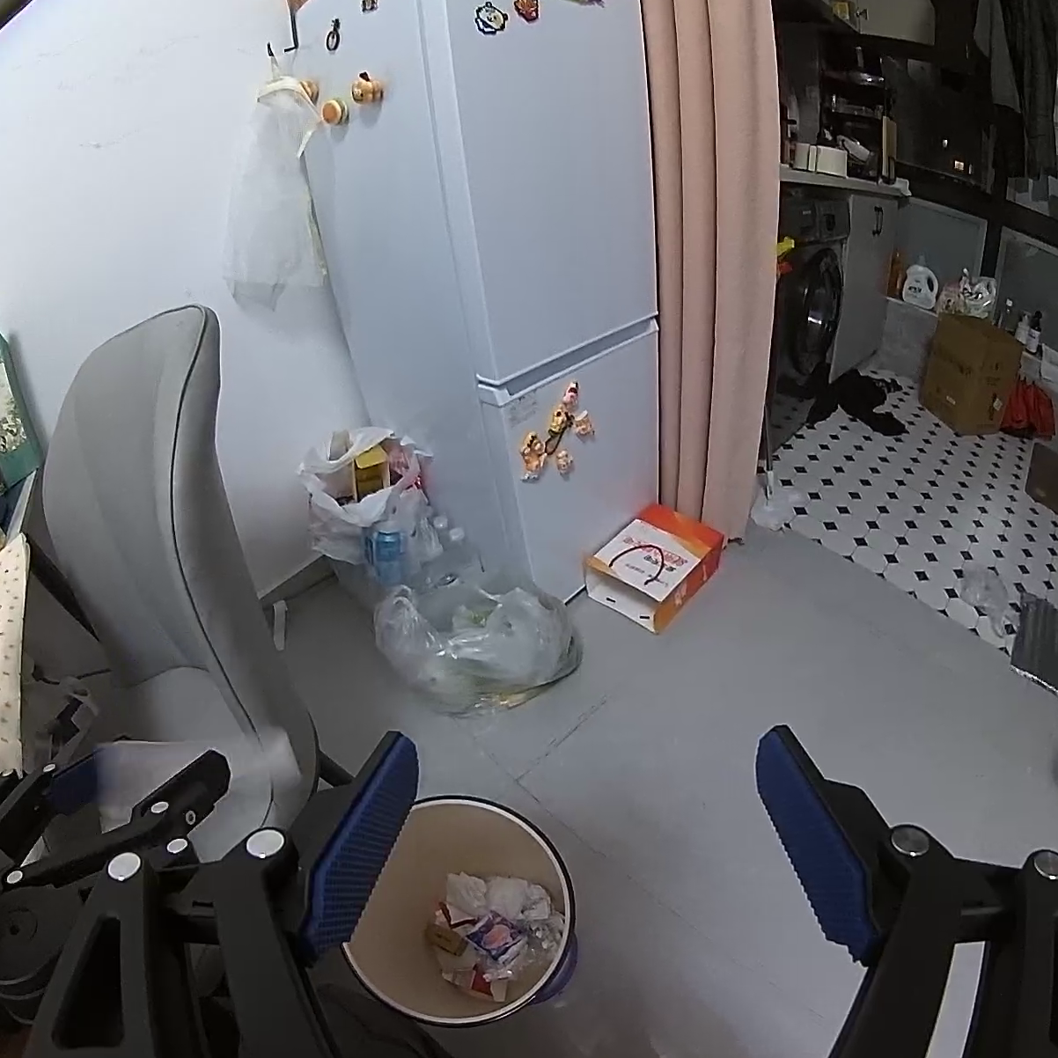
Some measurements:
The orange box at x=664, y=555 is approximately 289 millimeters in width.
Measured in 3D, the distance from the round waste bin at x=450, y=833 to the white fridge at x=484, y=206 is 821 millimeters.
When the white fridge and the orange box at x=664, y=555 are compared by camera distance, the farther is the orange box.
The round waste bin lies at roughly 563 millimeters from the camera.
